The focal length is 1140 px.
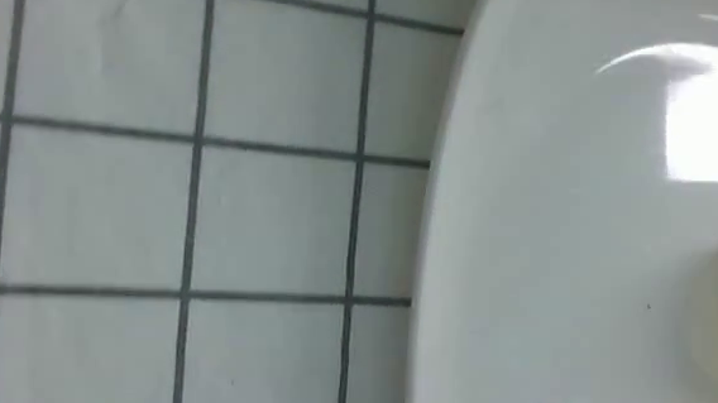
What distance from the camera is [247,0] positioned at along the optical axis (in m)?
0.309

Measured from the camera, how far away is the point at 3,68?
0.913 feet

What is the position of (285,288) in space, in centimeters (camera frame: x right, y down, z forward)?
(-2.0, 2.4, 31.3)

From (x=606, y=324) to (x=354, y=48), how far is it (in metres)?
0.118

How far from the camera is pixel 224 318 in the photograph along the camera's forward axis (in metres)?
0.304

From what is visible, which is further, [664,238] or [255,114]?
[664,238]

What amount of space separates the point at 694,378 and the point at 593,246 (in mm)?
61

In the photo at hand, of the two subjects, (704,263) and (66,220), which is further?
(704,263)

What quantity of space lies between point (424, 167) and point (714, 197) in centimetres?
11.0

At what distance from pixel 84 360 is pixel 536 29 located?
16.2 centimetres

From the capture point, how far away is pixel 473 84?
1.064 ft

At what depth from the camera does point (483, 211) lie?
1.102ft

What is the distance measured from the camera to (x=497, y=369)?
1.100 ft

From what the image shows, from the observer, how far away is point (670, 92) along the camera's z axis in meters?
0.370

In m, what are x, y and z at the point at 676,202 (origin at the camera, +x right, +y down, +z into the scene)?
(0.104, 0.000, 0.372)

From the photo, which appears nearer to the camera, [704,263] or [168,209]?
[168,209]

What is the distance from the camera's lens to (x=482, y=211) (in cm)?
33.5

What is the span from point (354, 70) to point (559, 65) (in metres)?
0.067

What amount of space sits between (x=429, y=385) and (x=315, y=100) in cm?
8.6

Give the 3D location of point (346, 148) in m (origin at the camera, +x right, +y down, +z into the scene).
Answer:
(-0.003, -0.015, 0.322)

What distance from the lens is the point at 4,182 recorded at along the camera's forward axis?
27.8 centimetres
